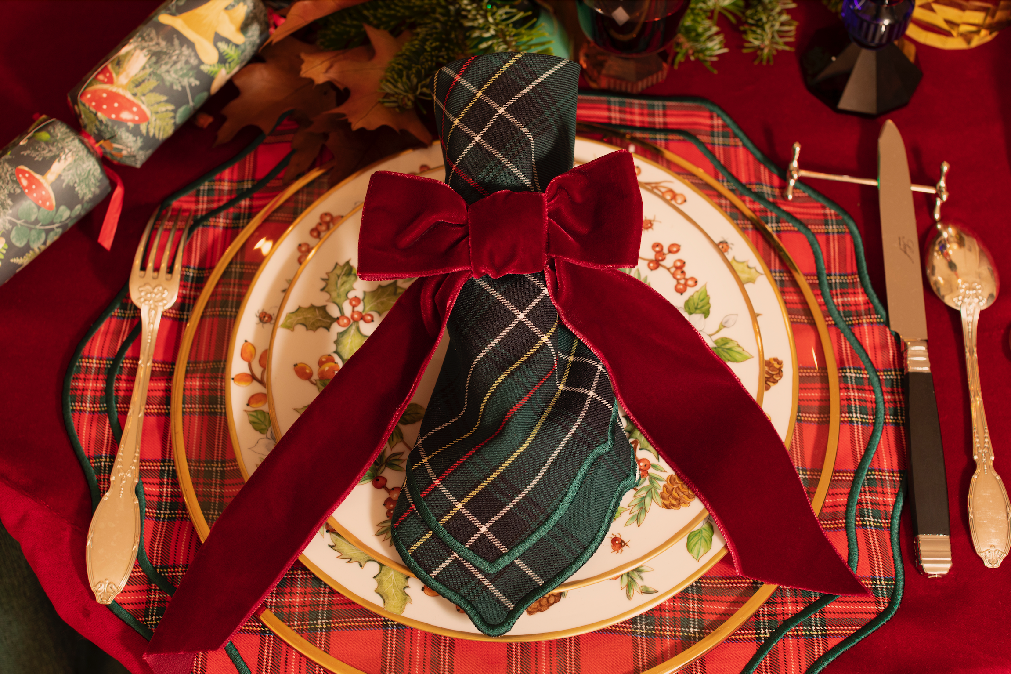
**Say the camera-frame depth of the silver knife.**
43.7 centimetres

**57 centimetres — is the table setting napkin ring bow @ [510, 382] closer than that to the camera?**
yes

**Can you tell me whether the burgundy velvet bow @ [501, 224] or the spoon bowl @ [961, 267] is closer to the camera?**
the burgundy velvet bow

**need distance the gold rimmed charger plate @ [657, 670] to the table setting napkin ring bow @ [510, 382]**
14.3 centimetres

